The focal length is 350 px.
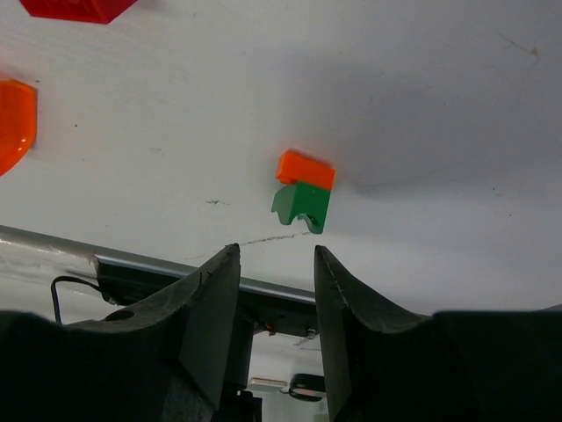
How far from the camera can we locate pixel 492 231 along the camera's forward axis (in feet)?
0.609

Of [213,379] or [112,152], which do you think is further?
[112,152]

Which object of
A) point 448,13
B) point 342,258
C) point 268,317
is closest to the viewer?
point 448,13

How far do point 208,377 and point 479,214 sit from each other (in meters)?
0.148

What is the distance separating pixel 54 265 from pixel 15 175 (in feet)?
0.371

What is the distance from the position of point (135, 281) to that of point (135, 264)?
0.78 inches

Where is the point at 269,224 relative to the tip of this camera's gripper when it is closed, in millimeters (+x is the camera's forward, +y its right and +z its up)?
(48, -5, 10)

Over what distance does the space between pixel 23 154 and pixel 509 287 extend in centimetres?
30.3

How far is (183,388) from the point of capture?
7.4 cm

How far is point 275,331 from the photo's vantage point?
0.352 metres

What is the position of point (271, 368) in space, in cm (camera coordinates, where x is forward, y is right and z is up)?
(60.7, -2.9, -28.1)

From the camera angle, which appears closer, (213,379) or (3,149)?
(213,379)

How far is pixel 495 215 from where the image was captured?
0.174 metres

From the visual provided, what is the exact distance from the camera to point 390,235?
196mm

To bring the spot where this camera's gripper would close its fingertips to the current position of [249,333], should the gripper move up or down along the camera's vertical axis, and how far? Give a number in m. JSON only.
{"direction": "down", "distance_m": 0.084}

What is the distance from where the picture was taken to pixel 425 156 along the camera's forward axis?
0.142 m

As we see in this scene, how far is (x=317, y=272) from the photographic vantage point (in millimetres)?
127

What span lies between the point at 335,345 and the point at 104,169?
0.463ft

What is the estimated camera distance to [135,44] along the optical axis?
110mm

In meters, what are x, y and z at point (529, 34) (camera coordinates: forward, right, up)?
(0.098, 0.069, 0.050)

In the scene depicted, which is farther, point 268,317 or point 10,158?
point 268,317

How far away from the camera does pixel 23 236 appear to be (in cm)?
23.2

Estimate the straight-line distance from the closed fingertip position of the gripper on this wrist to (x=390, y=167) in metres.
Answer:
0.062

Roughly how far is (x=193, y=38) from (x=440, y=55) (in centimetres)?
7.7

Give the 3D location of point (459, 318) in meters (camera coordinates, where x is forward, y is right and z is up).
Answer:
(0.034, 0.017, -0.011)

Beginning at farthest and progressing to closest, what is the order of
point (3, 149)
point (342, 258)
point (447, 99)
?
point (342, 258) > point (3, 149) > point (447, 99)

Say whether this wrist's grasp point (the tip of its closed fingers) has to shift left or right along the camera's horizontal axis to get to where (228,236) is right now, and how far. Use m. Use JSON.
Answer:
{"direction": "left", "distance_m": 0.031}
